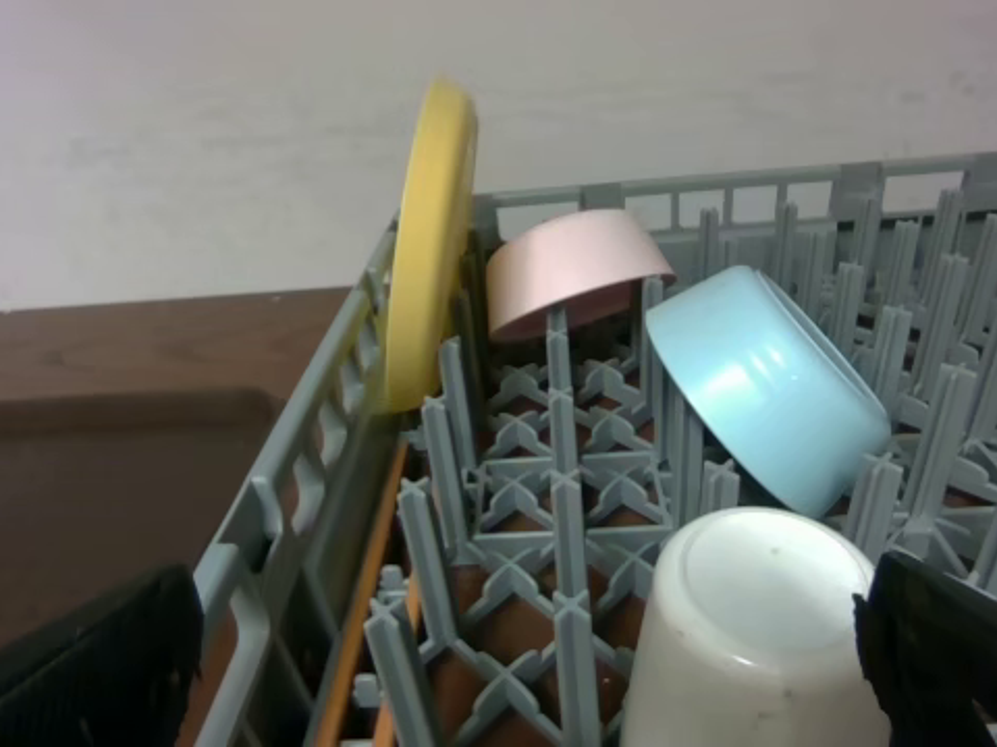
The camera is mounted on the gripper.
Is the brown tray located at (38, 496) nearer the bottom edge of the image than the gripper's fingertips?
no
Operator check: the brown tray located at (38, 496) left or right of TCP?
left
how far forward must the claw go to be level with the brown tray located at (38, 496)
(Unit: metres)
0.256
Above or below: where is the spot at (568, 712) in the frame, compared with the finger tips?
below
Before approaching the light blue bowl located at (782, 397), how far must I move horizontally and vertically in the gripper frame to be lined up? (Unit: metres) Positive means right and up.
0.100, -0.046
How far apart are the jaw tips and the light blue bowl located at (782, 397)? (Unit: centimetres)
19.4
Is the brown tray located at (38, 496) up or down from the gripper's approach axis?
down
